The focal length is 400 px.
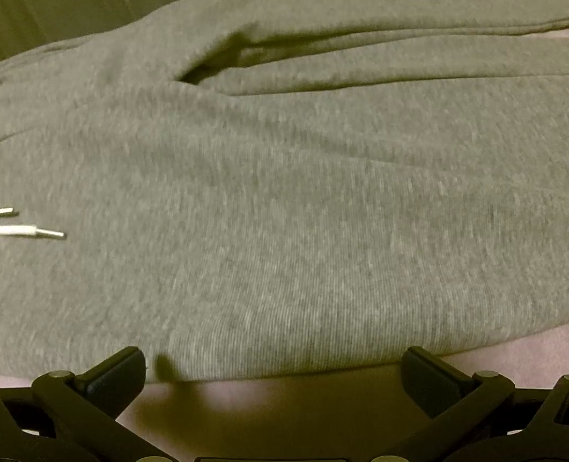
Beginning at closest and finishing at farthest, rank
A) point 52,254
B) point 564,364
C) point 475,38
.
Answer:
point 564,364
point 52,254
point 475,38

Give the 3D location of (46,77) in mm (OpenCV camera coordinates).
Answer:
(-227, -154, 323)

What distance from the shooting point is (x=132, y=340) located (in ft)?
0.508

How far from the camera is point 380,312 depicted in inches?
6.09

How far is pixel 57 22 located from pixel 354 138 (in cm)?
110.0

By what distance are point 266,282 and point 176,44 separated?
227 millimetres

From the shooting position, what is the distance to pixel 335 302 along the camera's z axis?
0.521 ft

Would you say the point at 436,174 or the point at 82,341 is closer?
the point at 82,341

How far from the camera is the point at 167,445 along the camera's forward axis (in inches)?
5.76

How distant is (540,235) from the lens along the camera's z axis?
16.7 centimetres

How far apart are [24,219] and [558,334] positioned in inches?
11.63

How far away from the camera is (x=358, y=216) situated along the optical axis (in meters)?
0.182

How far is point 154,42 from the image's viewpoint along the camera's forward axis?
310 millimetres

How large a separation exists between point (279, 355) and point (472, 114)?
0.184 metres

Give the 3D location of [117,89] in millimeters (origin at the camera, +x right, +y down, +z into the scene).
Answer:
(-120, -105, 265)

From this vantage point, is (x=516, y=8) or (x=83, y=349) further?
(x=516, y=8)

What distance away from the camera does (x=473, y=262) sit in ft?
0.537

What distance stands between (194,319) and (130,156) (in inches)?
4.48

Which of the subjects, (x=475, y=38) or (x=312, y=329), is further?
(x=475, y=38)

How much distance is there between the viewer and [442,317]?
153 mm

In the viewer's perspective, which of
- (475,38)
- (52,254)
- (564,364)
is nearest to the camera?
(564,364)

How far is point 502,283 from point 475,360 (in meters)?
0.035

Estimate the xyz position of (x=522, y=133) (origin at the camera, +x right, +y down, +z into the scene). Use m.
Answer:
(0.143, -0.061, 0.210)
